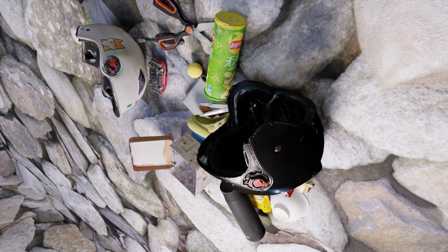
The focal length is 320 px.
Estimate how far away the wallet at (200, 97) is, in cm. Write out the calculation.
Edge pixels: (199, 77), (221, 108)
True span across the line of sight ≈ 10.8 cm
Apparent span = √((221 - 199)² + (108 - 77)²) = 38 px
Depth = focal length × true span / apparent span = 320 × 10.8 / 38 = 90.9 cm
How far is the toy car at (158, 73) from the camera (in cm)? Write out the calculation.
Edge pixels: (157, 58), (158, 93)
True span across the line of sight ≈ 10.7 cm
Apparent span = √((158 - 157)² + (93 - 58)²) = 35 px
Depth = focal length × true span / apparent span = 320 × 10.7 / 35 = 97.8 cm
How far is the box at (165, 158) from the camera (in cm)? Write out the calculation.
Edge pixels: (128, 141), (212, 177)
True span across the line of sight ≈ 28.8 cm
Apparent span = √((212 - 128)² + (177 - 141)²) = 91 px
Depth = focal length × true span / apparent span = 320 × 28.8 / 91 = 101.3 cm
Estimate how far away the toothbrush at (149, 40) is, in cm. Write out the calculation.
Edge pixels: (136, 40), (184, 42)
True span across the line of sight ≈ 13.6 cm
Apparent span = √((184 - 136)² + (42 - 40)²) = 48 px
Depth = focal length × true span / apparent span = 320 × 13.6 / 48 = 90.7 cm
